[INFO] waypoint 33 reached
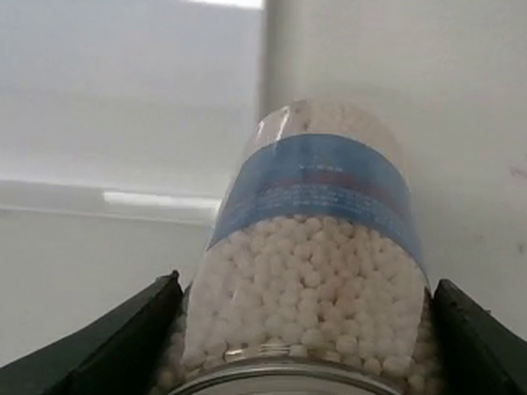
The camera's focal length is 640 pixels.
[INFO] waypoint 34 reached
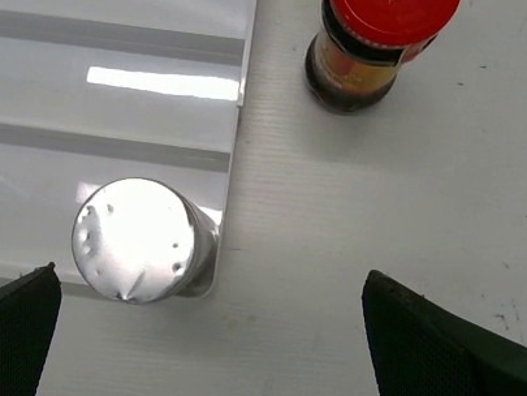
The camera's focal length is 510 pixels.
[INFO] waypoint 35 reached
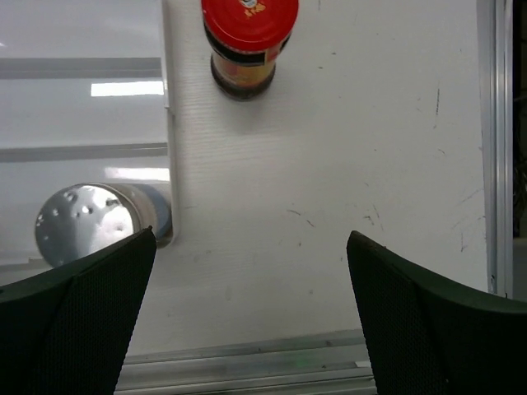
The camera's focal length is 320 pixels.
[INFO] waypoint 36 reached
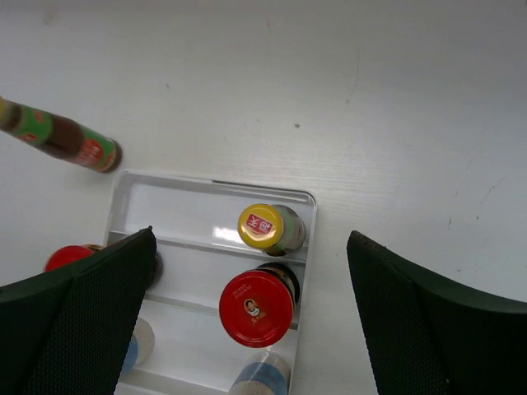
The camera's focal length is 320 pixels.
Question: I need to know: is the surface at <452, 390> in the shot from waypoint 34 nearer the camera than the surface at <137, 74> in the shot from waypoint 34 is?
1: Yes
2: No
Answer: 1: Yes

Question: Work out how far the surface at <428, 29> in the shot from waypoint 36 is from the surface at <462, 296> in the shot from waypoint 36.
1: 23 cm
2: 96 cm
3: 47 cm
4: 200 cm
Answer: 3: 47 cm

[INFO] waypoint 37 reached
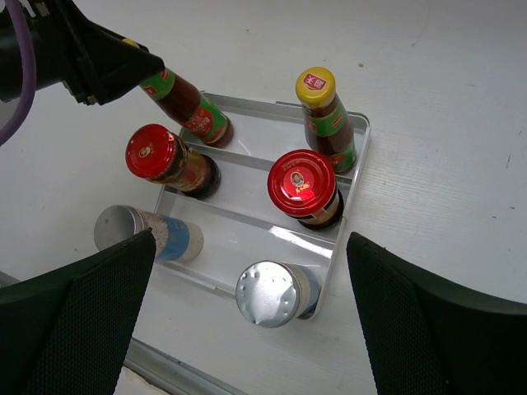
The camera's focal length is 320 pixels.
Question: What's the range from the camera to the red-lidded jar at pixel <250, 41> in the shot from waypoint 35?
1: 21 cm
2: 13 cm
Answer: 1: 21 cm

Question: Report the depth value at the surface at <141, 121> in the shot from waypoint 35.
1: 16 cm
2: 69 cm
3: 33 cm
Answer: 3: 33 cm

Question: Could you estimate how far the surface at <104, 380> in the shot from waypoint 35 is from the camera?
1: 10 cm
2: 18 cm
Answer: 1: 10 cm

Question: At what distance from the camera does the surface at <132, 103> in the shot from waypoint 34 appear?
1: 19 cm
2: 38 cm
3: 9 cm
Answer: 2: 38 cm

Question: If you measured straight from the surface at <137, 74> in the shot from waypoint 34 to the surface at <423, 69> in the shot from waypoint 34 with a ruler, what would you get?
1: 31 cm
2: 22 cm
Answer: 2: 22 cm

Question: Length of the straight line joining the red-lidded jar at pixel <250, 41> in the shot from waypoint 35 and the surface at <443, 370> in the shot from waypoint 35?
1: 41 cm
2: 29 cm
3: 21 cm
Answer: 3: 21 cm

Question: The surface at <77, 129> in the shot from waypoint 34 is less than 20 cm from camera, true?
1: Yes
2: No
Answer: 2: No

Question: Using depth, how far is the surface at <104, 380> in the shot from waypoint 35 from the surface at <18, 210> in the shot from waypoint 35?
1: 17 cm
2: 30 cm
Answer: 2: 30 cm

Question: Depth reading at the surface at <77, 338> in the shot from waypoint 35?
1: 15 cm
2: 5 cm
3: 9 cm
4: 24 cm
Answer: 3: 9 cm

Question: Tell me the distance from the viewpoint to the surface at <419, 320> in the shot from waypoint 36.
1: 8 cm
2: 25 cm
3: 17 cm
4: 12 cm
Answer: 1: 8 cm

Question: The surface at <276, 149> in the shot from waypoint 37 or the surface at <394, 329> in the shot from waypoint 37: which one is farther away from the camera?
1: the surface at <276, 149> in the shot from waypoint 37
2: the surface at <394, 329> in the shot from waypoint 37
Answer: 1: the surface at <276, 149> in the shot from waypoint 37

